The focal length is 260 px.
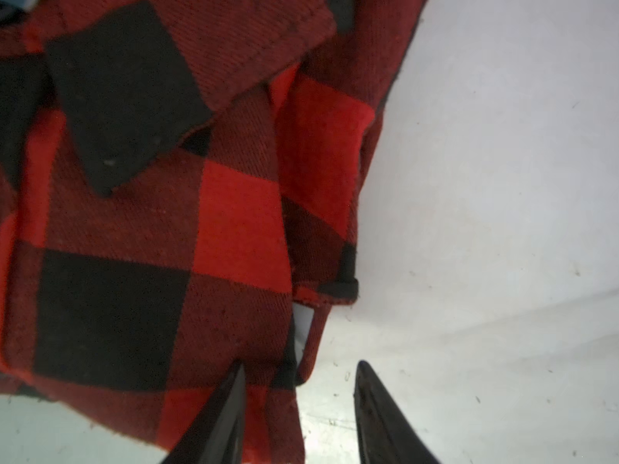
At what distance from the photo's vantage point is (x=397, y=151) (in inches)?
4.63

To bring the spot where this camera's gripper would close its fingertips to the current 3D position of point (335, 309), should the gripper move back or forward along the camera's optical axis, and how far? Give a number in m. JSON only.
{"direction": "forward", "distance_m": 0.027}

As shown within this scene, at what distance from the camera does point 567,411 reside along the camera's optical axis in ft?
0.406

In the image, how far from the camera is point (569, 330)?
12.2cm

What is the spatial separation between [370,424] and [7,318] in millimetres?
105

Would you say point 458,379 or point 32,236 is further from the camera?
point 458,379

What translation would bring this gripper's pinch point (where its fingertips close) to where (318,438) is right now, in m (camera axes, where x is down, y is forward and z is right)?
(0.042, 0.030, 0.007)

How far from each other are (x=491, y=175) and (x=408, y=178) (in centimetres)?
3.7

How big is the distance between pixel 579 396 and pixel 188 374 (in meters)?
0.170

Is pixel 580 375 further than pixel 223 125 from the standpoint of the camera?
Yes

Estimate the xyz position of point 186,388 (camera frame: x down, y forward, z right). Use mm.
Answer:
(46, 81, -39)

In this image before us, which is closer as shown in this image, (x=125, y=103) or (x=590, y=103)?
(x=125, y=103)

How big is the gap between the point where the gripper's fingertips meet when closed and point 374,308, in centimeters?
4.6

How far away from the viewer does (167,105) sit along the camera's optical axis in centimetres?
6.5

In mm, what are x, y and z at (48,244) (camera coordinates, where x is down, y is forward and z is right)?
(3, 68, -70)

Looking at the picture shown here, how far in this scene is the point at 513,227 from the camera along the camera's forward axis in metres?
0.119

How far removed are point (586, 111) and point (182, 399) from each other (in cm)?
19.3

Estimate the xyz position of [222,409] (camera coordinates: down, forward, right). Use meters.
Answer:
(0.045, 0.070, -0.024)

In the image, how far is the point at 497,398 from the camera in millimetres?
124

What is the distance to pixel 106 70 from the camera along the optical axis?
0.064 m

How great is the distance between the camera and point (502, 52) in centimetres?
11.5

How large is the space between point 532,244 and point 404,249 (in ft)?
0.187

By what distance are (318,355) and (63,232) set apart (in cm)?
10.4

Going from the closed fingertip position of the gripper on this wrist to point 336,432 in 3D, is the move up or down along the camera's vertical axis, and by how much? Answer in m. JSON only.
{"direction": "down", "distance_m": 0.039}

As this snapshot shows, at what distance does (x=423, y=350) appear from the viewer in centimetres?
12.2
